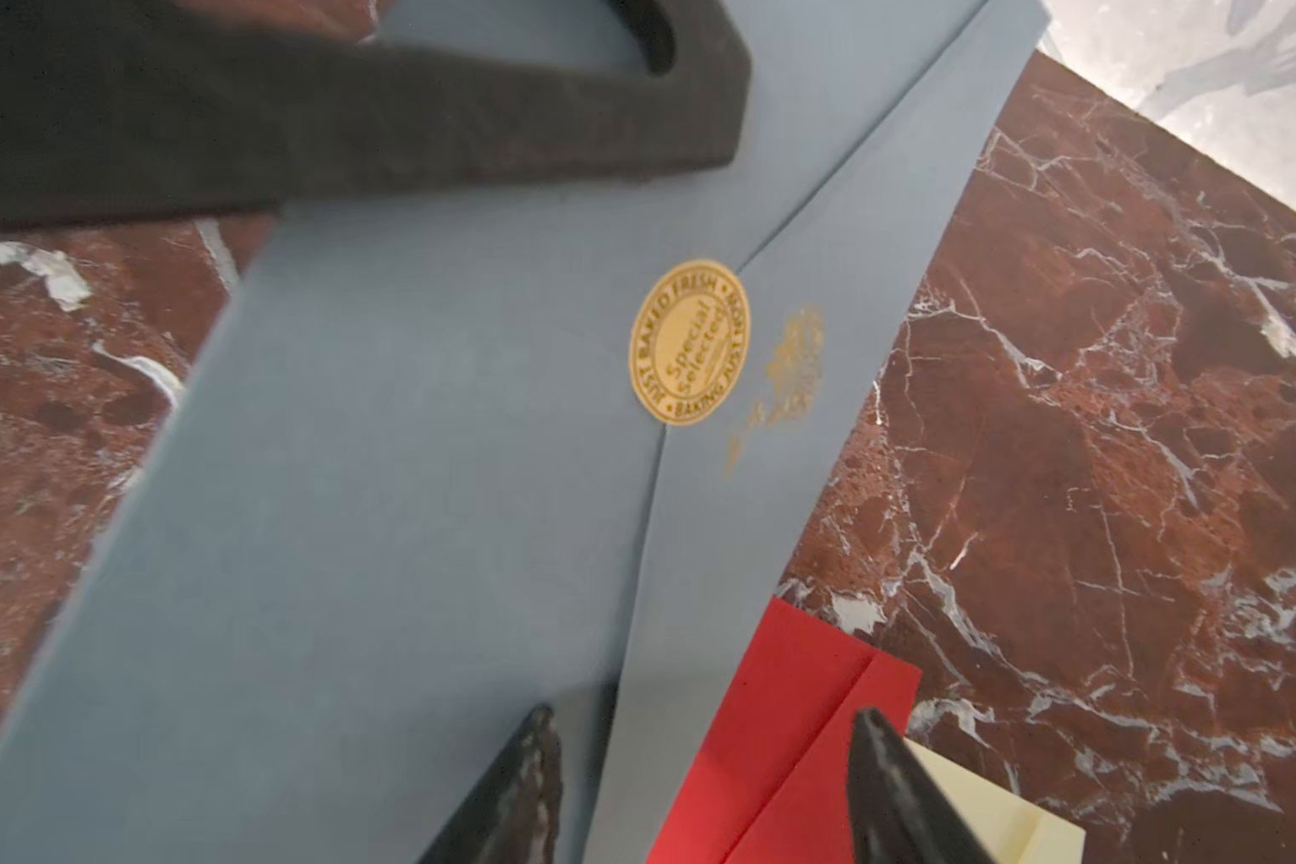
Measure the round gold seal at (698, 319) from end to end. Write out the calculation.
True span: about 2.5 cm
Opposite edges: (657, 418), (722, 265)
Apparent span = sqrt((722 - 657)^2 + (418 - 265)^2) = 166 px
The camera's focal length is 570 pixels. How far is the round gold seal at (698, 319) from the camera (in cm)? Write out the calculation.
Distance from the camera = focal length * true span / apparent span = 570 * 2.5 / 166 = 8.6 cm
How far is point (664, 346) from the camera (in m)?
0.088
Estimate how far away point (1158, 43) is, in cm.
37.3
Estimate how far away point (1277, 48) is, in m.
0.344
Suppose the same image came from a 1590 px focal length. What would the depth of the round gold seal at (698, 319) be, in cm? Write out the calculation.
Distance from the camera = focal length * true span / apparent span = 1590 * 2.5 / 166 = 23.9 cm
